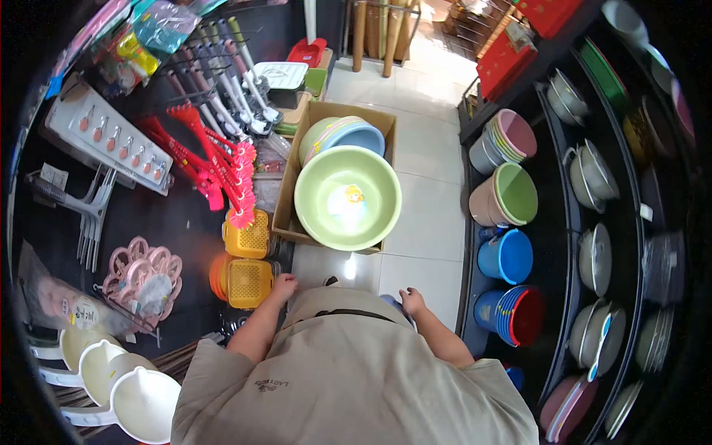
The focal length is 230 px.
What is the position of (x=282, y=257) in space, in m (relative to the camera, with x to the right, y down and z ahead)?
(-0.421, 0.182, 1.239)

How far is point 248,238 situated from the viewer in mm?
1076

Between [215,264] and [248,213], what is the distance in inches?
20.25

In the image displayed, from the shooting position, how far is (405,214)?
5.236 feet

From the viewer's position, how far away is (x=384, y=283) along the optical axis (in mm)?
1539

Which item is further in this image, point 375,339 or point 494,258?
point 494,258

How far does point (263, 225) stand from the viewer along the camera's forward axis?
1073 mm

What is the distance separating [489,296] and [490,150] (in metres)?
0.98

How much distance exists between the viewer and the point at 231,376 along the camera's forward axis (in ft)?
0.76

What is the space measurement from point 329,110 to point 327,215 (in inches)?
18.05

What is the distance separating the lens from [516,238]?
119.1 cm

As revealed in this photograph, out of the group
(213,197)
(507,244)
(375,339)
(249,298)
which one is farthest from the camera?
(507,244)

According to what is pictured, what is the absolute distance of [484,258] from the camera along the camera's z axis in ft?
4.58

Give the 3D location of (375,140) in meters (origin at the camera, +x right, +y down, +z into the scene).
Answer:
(0.082, -0.373, 0.964)

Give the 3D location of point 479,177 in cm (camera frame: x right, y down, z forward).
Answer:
(93.4, -36.5, 154.4)

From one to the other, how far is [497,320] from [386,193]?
3.458 ft

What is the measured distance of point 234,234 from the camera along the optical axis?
39.59 inches

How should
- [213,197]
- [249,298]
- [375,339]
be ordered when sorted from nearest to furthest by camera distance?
[375,339] < [213,197] < [249,298]

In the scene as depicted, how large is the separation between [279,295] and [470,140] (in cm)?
181.1

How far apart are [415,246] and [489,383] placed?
4.453 ft

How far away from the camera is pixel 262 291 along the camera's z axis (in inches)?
39.82

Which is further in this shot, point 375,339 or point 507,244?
point 507,244
